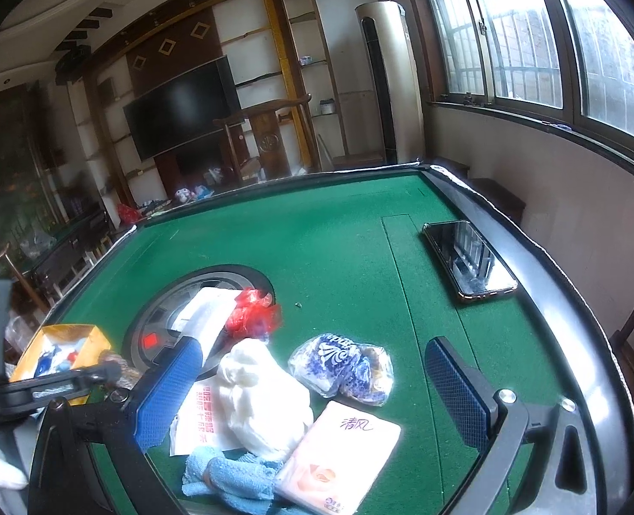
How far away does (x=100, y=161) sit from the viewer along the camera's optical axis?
2184 mm

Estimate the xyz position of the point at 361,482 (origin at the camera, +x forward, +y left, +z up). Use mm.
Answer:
(116, -28, -137)

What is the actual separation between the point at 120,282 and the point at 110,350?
21.3cm

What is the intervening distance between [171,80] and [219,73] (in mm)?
498

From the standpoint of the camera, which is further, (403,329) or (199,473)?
(403,329)

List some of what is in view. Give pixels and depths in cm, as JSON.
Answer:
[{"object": "phone", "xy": [468, 260], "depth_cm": 28.9}, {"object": "blue towel", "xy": [228, 476], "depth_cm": 11.8}, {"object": "pink tissue pack", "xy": [340, 454], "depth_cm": 13.3}, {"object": "blue-patterned bag", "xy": [344, 369], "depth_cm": 18.8}, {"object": "white cloth", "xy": [263, 399], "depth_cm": 16.2}]

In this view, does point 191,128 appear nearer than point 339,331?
No

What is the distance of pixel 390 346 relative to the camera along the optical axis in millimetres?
227

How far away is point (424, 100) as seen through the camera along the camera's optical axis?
1.68 meters

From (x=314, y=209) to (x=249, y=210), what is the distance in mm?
162

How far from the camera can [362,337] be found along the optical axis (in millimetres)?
243

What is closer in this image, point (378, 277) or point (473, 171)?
point (378, 277)

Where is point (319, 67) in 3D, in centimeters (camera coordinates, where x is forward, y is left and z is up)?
(177.3, -3.1, 157.1)

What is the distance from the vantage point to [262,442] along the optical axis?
148mm

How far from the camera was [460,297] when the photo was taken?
0.813ft

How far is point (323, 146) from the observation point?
2.19 meters

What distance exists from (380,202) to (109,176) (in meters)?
3.26

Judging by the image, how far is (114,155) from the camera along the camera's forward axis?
85.64 inches
